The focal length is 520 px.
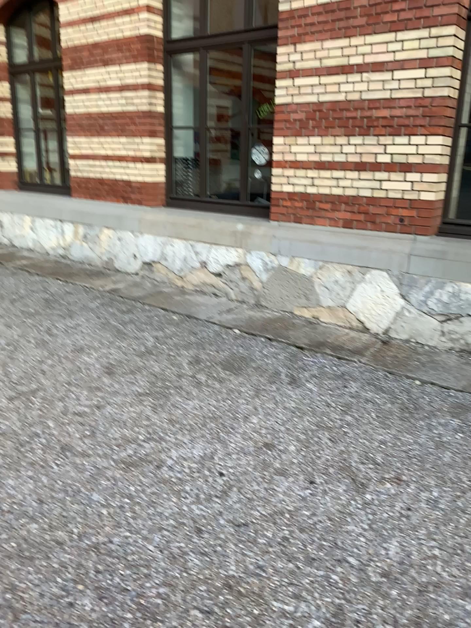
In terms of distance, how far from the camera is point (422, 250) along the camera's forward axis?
4164 millimetres

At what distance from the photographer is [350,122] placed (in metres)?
4.40

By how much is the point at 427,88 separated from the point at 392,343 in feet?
6.54

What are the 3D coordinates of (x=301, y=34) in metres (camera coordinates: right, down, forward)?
(0.59, -2.38, 4.54)

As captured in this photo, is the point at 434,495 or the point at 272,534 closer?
the point at 272,534

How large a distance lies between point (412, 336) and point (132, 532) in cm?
297

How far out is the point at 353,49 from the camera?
426 cm

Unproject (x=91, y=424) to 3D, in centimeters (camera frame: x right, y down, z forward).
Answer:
(-83, 67, 299)

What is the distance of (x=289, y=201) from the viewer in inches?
194

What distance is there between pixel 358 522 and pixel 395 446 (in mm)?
705

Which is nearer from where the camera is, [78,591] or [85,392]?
[78,591]

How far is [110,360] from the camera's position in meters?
3.86

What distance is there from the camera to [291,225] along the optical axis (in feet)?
16.2

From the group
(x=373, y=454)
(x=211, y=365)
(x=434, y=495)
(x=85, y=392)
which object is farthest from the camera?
(x=211, y=365)

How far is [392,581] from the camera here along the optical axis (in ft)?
6.49

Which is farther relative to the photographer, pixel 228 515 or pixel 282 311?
pixel 282 311

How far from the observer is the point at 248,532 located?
2201 millimetres

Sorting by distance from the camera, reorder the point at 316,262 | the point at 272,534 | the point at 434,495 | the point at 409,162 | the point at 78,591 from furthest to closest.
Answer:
1. the point at 316,262
2. the point at 409,162
3. the point at 434,495
4. the point at 272,534
5. the point at 78,591

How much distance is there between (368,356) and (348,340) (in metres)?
0.29

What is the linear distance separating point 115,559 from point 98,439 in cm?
90

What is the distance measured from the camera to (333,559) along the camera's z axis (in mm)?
2072

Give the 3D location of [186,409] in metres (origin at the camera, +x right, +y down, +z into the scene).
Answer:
(-0.30, 0.63, 3.19)

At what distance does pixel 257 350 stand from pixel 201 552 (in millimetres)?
2165
